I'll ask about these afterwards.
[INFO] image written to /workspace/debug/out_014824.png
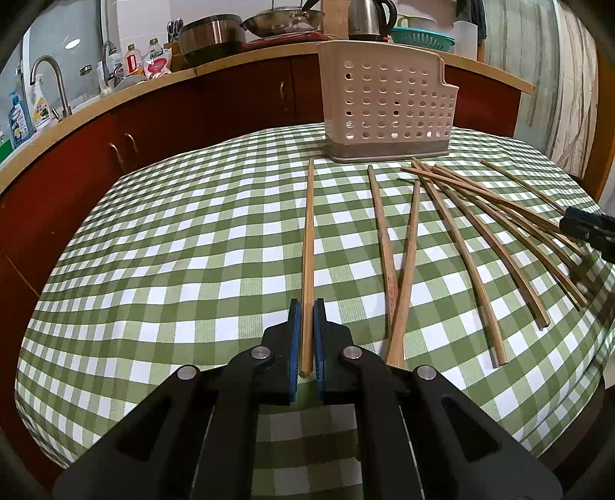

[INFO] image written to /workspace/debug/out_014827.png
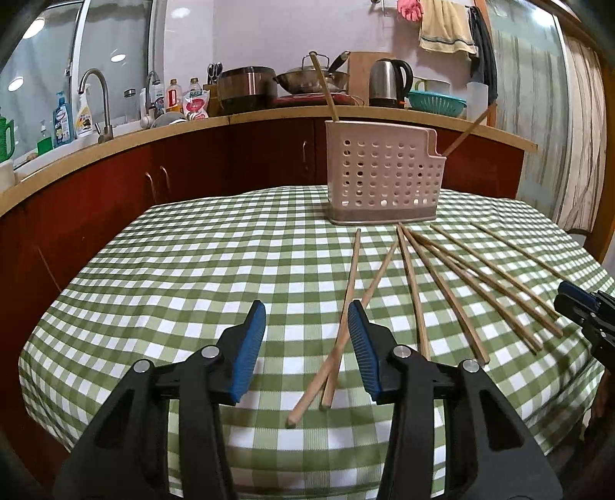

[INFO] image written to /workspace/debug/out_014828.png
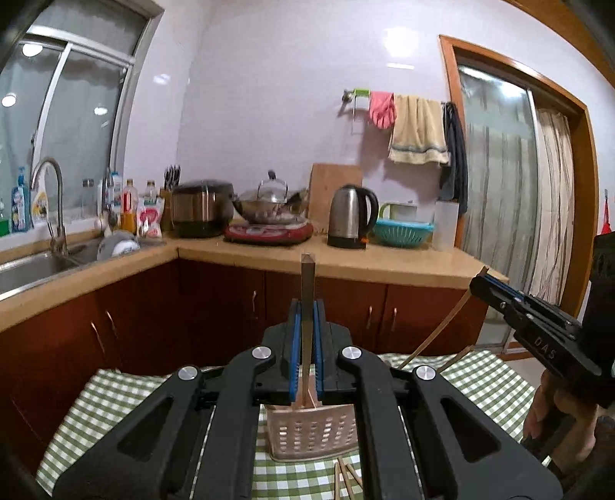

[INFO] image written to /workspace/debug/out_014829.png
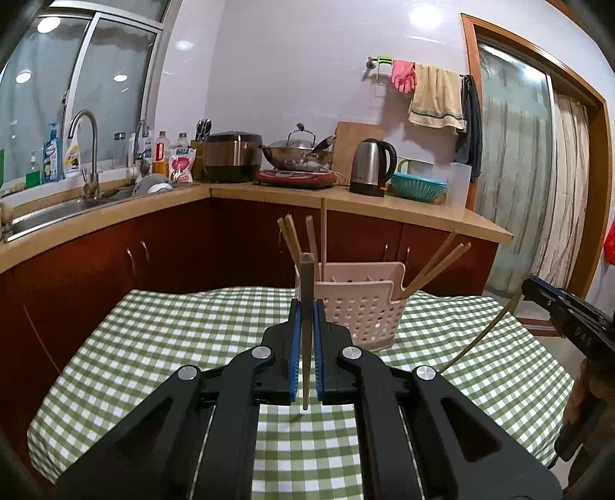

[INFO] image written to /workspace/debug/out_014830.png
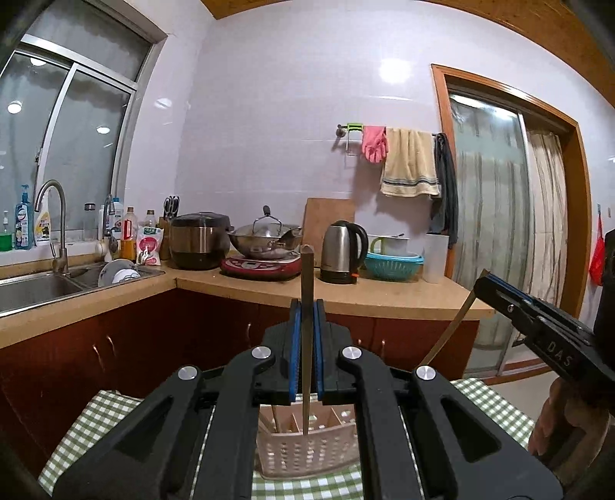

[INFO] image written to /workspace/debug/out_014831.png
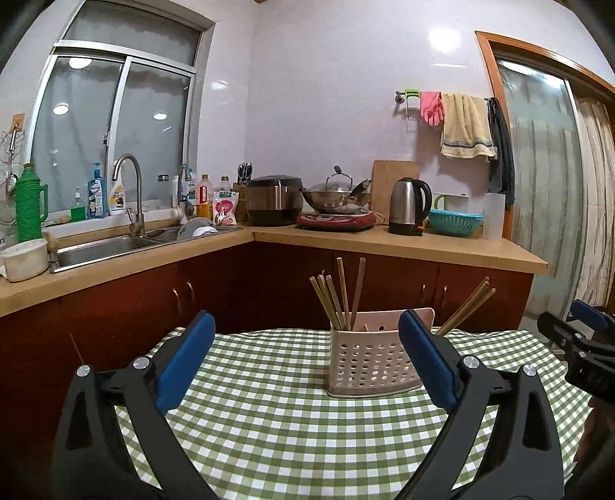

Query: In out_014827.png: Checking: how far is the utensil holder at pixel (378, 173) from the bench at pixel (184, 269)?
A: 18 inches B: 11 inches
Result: B
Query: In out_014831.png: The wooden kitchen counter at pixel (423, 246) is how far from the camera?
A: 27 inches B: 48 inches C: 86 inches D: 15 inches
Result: A
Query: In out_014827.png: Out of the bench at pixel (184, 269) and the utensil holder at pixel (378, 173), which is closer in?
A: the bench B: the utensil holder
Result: A
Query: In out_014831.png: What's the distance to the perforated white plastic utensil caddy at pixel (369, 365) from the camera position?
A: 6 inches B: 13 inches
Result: B
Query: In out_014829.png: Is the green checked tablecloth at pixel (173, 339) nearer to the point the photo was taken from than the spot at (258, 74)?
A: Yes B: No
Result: A
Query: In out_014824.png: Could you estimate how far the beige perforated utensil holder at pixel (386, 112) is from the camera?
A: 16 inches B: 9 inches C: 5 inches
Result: B
